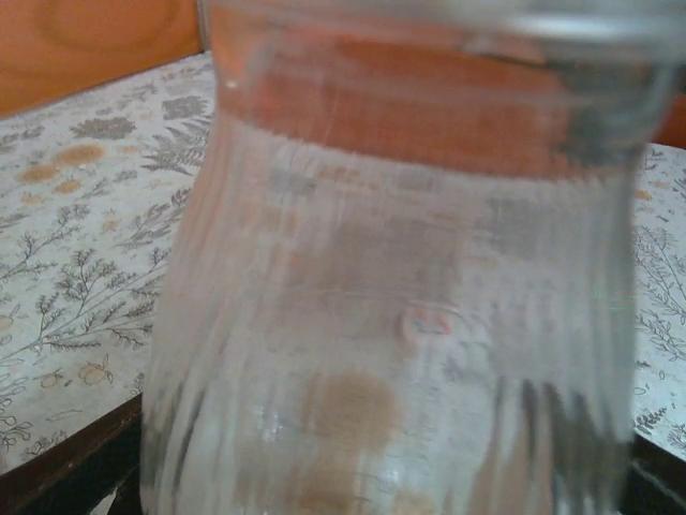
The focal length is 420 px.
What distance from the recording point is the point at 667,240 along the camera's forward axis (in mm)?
334

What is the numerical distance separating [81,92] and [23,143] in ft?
0.45

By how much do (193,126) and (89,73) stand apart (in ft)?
0.75

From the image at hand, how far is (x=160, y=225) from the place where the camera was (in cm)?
30.3

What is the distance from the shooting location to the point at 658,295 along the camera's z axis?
0.28 m

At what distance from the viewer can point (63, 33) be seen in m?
0.50

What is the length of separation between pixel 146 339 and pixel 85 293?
0.06m

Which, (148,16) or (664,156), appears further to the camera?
(148,16)

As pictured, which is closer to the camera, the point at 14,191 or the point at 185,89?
the point at 14,191

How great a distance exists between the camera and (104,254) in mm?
275

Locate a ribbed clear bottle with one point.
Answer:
(407, 323)

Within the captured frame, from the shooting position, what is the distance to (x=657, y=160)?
454 millimetres

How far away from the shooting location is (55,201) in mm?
319

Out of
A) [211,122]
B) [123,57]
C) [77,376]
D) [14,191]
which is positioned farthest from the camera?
[123,57]

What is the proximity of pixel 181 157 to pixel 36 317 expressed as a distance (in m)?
0.20

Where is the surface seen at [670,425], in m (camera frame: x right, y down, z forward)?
(0.164, 0.085, 0.208)

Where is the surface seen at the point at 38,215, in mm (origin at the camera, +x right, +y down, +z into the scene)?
(-224, -30, 303)

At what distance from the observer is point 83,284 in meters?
0.25
